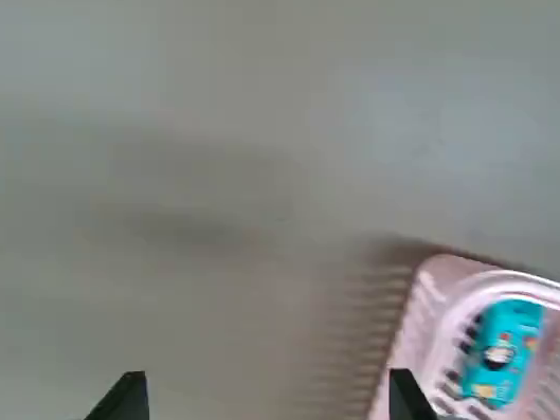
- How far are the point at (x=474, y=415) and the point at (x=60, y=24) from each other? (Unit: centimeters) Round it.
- Roughly 60cm
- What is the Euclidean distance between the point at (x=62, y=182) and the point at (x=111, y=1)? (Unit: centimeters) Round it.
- Roughly 19cm
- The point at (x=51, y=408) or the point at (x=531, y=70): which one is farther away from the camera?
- The point at (x=51, y=408)
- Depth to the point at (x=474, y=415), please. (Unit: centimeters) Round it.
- Roughly 44cm
